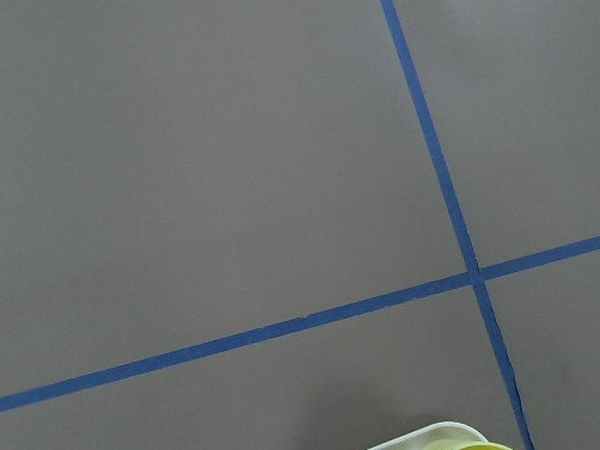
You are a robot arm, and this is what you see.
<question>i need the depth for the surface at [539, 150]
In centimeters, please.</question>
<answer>43.9 cm</answer>
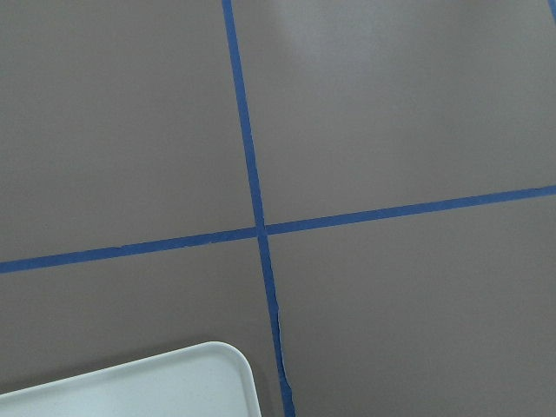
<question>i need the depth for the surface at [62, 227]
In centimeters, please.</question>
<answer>37.3 cm</answer>
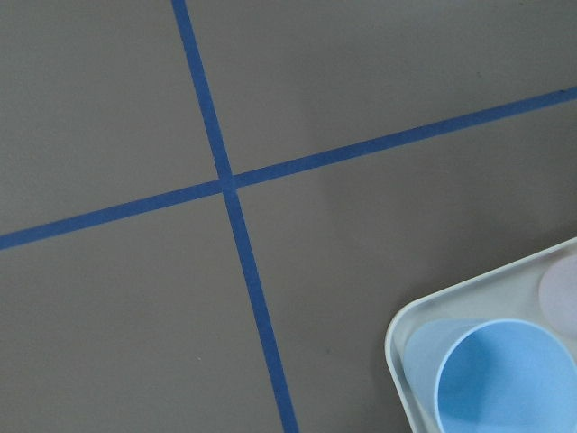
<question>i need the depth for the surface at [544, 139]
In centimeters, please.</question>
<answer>31.3 cm</answer>
